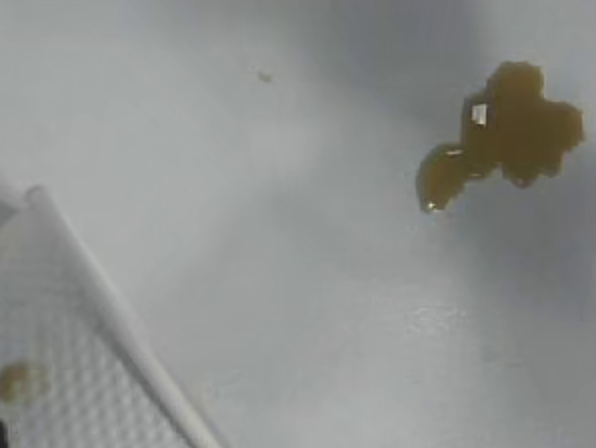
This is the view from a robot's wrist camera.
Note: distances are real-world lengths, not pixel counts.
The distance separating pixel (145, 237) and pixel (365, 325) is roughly 69 mm.
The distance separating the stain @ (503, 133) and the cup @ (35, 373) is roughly 178 mm.
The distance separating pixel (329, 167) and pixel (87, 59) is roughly 70 mm.
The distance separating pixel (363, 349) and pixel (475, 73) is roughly 89 mm.
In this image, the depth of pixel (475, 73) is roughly 307 mm.
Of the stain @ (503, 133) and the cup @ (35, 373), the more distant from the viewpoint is the stain.
